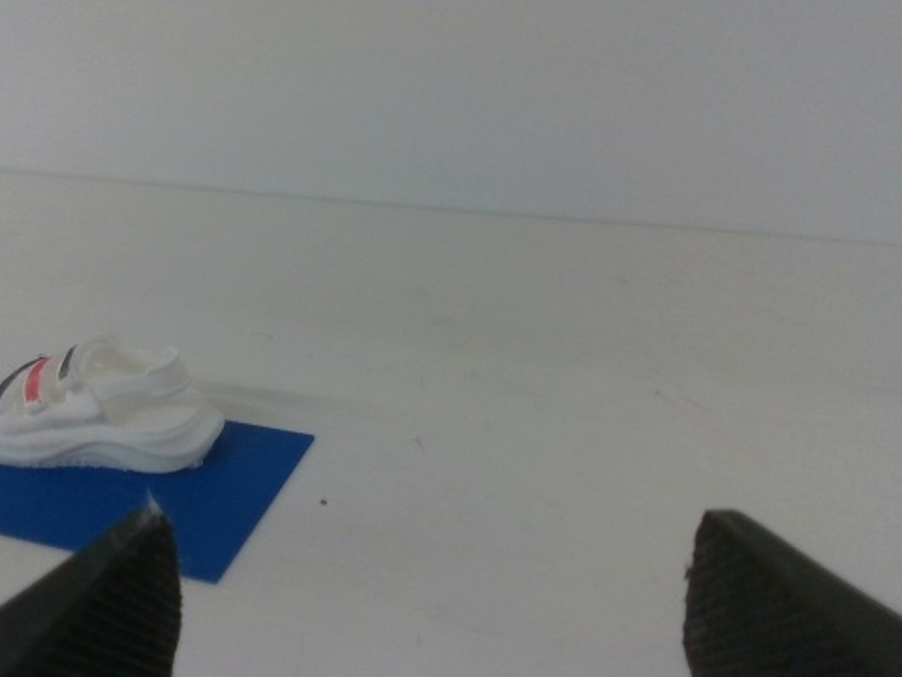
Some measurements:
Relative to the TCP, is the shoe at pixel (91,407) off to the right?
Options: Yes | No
No
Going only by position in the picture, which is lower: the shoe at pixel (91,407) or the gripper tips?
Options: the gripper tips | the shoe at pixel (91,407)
the gripper tips
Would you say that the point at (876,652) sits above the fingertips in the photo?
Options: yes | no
no
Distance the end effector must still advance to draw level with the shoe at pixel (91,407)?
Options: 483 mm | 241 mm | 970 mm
241 mm
